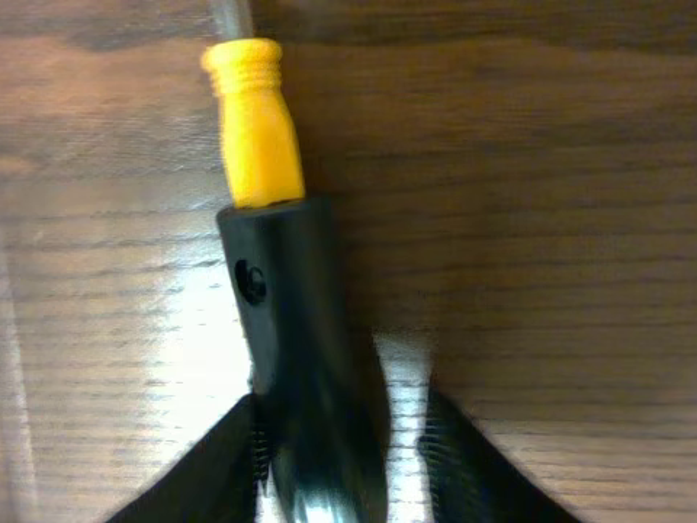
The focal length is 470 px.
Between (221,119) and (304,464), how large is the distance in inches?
2.43

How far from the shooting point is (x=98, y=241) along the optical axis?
0.300 ft

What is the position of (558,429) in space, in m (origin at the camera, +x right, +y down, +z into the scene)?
(0.043, 0.034, 0.096)

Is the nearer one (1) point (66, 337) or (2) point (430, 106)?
(2) point (430, 106)

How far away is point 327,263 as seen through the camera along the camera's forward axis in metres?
0.08

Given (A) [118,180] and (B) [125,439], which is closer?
(A) [118,180]

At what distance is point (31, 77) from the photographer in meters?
0.08

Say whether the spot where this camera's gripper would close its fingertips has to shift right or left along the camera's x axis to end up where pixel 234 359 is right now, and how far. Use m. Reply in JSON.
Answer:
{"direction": "left", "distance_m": 0.022}

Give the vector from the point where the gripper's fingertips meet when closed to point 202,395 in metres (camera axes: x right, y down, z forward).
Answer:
(-0.030, -0.005, 0.006)

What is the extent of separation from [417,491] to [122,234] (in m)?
0.08

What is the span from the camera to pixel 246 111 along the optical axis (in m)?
0.07

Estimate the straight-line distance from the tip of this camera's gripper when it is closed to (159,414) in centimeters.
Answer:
4.1

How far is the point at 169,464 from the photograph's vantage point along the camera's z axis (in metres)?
0.11

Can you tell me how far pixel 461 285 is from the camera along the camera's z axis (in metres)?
0.09

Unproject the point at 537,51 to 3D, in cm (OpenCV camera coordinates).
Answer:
(3.0, -3.3, 7.4)

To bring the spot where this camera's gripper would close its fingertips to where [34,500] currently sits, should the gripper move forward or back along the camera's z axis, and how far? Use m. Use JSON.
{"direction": "forward", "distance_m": 0.021}

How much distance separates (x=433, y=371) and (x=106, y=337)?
0.07 meters

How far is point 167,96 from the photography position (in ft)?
0.27

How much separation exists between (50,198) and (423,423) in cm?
8.7

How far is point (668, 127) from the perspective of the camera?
7.6 centimetres

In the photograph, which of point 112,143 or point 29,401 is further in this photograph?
point 29,401

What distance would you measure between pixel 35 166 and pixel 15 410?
2.32 inches

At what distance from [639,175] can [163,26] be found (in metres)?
0.08

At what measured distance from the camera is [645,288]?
0.09m

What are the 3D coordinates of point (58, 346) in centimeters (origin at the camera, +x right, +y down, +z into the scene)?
(-6.3, 1.8, 10.0)
